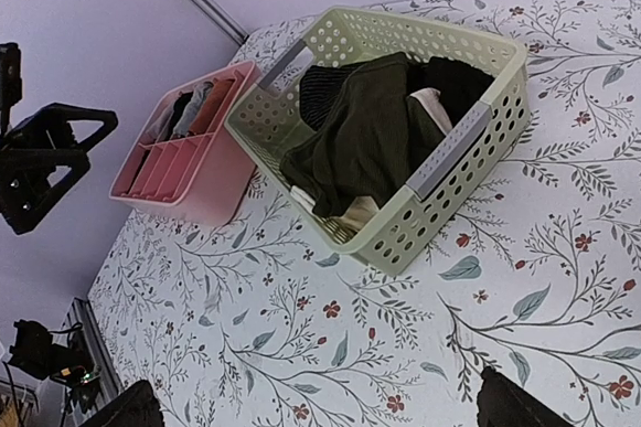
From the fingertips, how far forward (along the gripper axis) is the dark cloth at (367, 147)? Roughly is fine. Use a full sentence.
The approach depth from the fingertips to the dark cloth at (367, 147) is about 9 in.
